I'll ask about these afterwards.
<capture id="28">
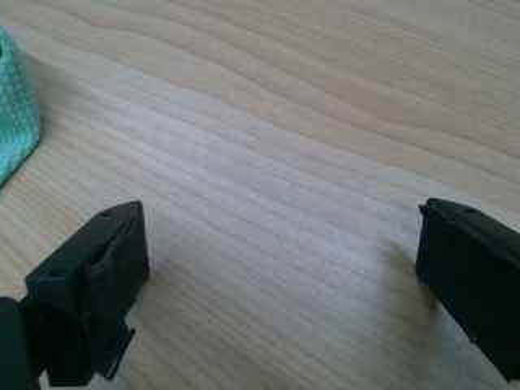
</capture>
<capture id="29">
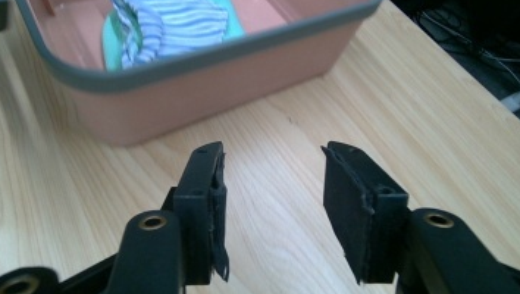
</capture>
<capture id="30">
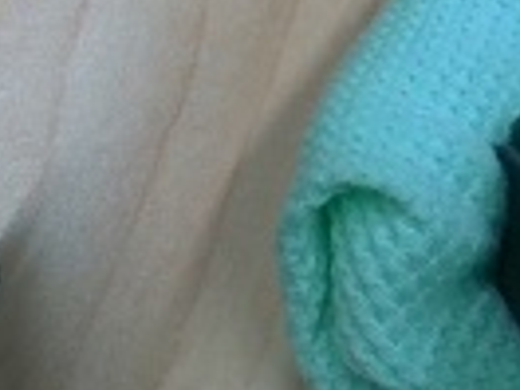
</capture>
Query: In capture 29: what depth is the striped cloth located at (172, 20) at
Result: ~0.289 m
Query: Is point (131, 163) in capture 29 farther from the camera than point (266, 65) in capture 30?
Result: Yes
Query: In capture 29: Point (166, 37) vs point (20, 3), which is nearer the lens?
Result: Point (20, 3)
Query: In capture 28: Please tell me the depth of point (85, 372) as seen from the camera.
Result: ~0.061 m
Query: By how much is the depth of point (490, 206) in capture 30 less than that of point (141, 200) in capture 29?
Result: 0.133 m
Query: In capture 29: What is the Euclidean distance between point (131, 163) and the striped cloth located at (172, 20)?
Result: ~0.140 m
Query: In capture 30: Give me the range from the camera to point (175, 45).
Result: ~0.120 m
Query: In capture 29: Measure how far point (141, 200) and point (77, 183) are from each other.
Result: ~0.047 m
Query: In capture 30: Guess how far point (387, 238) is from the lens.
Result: ~0.089 m
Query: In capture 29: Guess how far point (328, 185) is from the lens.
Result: ~0.098 m
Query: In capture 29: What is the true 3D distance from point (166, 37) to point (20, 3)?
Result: ~0.114 m
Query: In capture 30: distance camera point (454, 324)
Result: ~0.091 m
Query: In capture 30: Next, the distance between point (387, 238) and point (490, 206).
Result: ~0.012 m
